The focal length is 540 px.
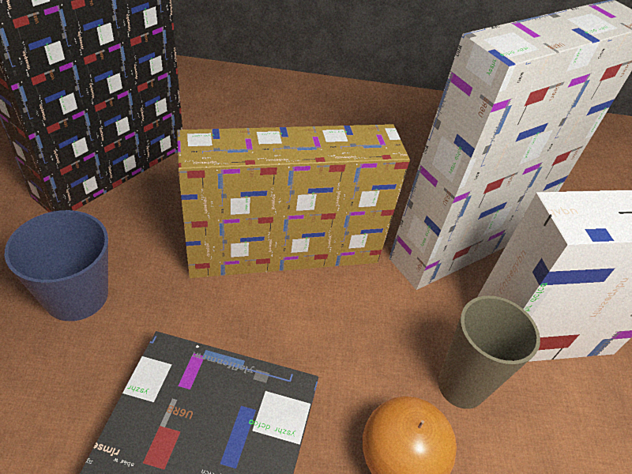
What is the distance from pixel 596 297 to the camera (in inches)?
19.15

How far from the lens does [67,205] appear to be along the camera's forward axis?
62.5 centimetres

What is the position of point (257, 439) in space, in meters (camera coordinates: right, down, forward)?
(-0.049, 0.170, 0.452)

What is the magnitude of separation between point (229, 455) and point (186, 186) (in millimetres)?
236

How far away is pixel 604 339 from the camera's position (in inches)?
21.83

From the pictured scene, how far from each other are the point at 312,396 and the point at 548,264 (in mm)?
233

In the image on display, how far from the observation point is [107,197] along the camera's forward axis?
0.660m

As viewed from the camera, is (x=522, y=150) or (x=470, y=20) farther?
(x=470, y=20)

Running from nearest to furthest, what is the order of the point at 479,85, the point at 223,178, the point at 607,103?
1. the point at 479,85
2. the point at 223,178
3. the point at 607,103

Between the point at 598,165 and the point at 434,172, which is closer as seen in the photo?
the point at 434,172

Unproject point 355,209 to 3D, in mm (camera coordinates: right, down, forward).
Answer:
(41, -28, 559)

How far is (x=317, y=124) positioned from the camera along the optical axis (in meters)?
0.807

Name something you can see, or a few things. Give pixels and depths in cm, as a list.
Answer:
- cup (62, 257): 55.7 cm
- box (571, 272): 44.9 cm

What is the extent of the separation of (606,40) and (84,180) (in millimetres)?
552

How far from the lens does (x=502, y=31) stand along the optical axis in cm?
44.3

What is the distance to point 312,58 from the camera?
2.892 ft

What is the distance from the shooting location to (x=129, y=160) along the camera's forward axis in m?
0.666

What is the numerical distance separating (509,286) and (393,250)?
158mm
